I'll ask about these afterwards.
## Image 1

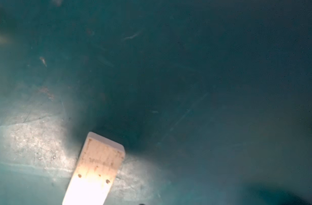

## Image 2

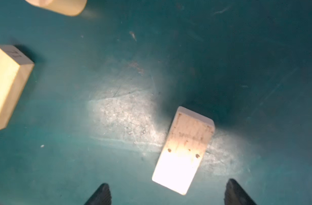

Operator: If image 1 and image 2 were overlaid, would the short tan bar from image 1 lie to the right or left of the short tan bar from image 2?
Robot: Left
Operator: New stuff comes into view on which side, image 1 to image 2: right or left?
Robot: Left
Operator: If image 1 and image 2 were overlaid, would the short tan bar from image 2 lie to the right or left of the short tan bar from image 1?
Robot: Right
